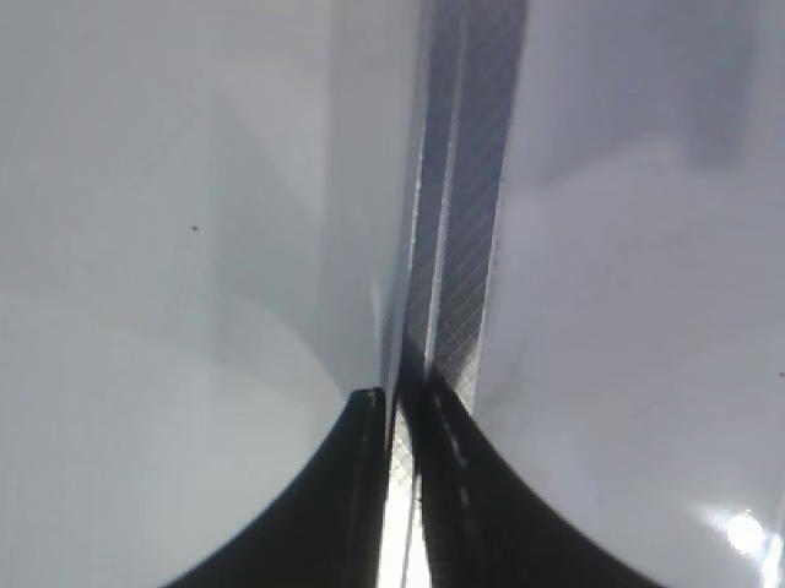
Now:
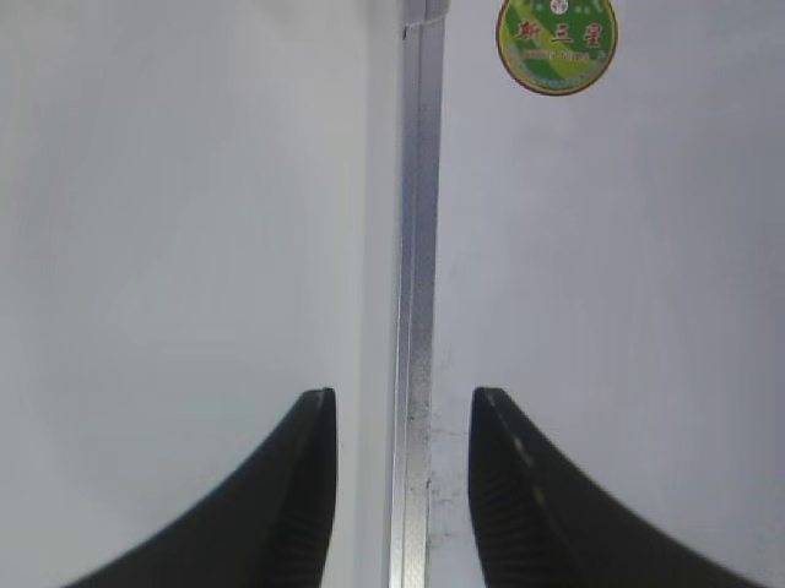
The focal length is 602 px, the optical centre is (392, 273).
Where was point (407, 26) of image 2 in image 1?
out of view
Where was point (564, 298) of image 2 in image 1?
out of view
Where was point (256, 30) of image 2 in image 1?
out of view
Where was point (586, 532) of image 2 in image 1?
on the gripper
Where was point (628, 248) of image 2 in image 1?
out of view
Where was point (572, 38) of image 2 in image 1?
out of view
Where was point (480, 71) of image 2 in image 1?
out of view
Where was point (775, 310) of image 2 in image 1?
out of view
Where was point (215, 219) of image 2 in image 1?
out of view
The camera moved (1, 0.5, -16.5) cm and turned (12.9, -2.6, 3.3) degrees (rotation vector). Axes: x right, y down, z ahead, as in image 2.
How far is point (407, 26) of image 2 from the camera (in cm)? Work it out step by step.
Match in image 1: out of view, so can't triangulate
Estimated depth ≈ 27.4 cm
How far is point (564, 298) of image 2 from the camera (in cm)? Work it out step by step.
Match in image 1: out of view, so can't triangulate
Estimated depth ≈ 28.1 cm
